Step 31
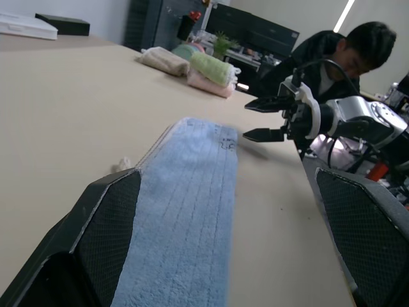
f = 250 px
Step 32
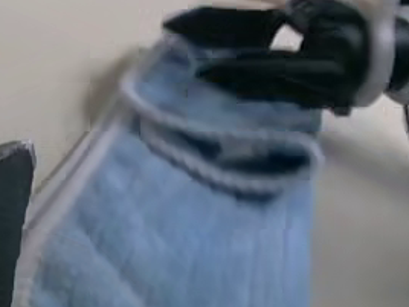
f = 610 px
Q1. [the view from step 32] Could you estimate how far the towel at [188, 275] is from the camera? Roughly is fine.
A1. Approximately 23 cm.

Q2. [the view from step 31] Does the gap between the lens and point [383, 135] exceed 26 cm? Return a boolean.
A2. true

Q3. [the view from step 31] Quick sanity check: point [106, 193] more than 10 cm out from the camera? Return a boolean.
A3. false

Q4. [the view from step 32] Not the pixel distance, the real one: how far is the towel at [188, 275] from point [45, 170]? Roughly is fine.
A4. Roughly 8 cm.

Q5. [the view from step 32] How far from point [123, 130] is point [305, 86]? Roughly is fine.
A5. approx 10 cm

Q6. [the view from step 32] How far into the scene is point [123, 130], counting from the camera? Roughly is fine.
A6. Looks like 30 cm.

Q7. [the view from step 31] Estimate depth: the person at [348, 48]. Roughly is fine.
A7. The person at [348, 48] sits about 100 cm away.

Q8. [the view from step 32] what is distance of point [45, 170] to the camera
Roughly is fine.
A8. Estimated at 26 cm.

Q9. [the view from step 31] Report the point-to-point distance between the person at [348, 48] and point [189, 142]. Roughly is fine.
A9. Around 96 cm.

